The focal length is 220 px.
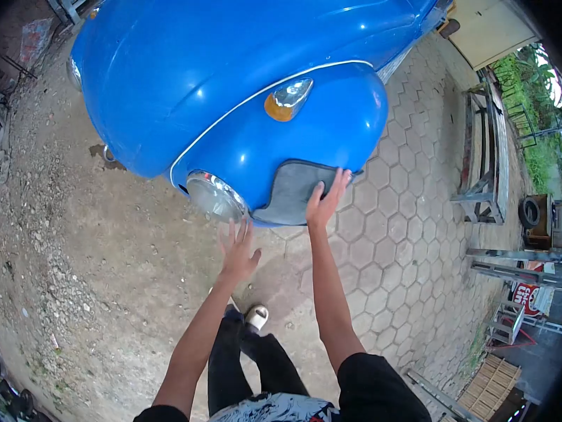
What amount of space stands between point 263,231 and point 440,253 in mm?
1514

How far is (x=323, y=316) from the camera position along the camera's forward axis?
42.1cm

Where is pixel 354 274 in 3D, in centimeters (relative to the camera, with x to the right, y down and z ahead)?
(46.7, 39.4, 126.8)

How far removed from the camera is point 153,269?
3.407 feet

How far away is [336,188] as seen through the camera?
0.539 metres

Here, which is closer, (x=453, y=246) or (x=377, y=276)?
(x=377, y=276)

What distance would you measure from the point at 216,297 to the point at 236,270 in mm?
94

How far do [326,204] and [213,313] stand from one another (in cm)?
36.9

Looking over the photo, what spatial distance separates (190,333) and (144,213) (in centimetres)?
93.6

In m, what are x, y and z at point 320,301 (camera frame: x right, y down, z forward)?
(0.089, 0.199, 0.444)

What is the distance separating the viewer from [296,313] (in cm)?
118.1

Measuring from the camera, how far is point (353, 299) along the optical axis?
4.175ft

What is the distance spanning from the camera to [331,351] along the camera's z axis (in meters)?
0.358

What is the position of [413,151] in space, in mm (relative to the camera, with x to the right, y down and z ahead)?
(1051, -471, 1425)

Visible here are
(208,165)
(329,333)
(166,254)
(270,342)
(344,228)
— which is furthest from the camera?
(344,228)

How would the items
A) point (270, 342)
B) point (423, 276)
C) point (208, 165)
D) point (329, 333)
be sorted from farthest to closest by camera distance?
point (423, 276)
point (270, 342)
point (208, 165)
point (329, 333)

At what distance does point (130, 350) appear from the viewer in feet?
3.058

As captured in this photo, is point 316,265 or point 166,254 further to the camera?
point 166,254

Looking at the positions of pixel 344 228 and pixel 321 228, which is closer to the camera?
pixel 321 228

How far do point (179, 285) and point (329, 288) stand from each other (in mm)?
974

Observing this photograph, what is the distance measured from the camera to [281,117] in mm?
465

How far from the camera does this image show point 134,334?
0.964 m

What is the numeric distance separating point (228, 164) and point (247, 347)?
833 millimetres
